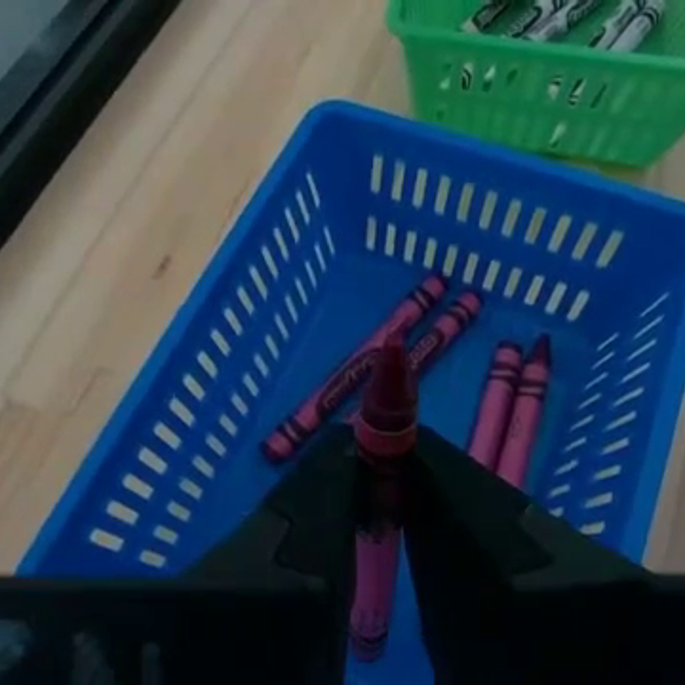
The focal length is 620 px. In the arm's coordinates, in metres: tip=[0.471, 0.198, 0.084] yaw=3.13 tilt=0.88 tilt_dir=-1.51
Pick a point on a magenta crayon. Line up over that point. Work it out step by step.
Magenta crayon: pixel (377, 474)
Going straight down, the gripper lands at: (388, 455)
Error right in the picture: about -0.002 m
Error up in the picture: about -0.008 m
Picture right, in the arm's axes = (cos(yaw), sin(yaw)) = (cos(3.13), sin(3.13)) = (-1.000, 0.012)
Picture up, in the arm's axes = (-sin(yaw), cos(yaw)) = (-0.012, -1.000)
Move = error right * picture right + error up * picture up = -0.002 * (-1.000, 0.012) + (-0.008) * (-0.012, -1.000) = (0.002, 0.008) m
Goal = tip + move = (0.471, 0.198) + (0.002, 0.008) = (0.473, 0.206) m
Length of the move = sqrt(0.002^2 + 0.008^2) = 0.008 m
Lined up to begin with (within 0.02 m)? 0.008 < 0.02, so yes
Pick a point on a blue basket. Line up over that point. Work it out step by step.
Blue basket: pixel (651, 238)
Going straight down, the gripper lands at: (388, 455)
Error right in the picture: about 0.071 m
Error up in the picture: about 0.066 m
Picture right, in the arm's axes = (cos(yaw), sin(yaw)) = (cos(3.13), sin(3.13)) = (-1.000, 0.012)
Picture up, in the arm's axes = (-sin(yaw), cos(yaw)) = (-0.012, -1.000)
Move = error right * picture right + error up * picture up = 0.071 * (-1.000, 0.012) + 0.066 * (-0.012, -1.000) = (-0.072, -0.065) m
Goal = tip + move = (0.471, 0.198) + (-0.072, -0.065) = (0.399, 0.133) m
Length of the move = sqrt((-0.072)^2 + (-0.065)^2) = 0.097 m
Lined up to begin with (within 0.02 m)? 0.097 >= 0.02, so no
